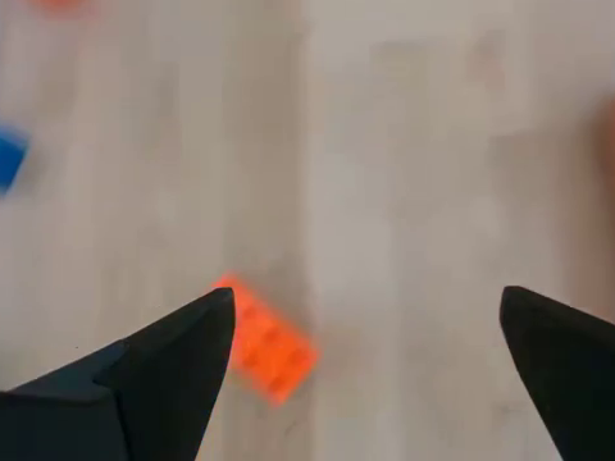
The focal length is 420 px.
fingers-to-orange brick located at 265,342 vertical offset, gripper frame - Down by 6 cm
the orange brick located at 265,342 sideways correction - Left by 4 cm
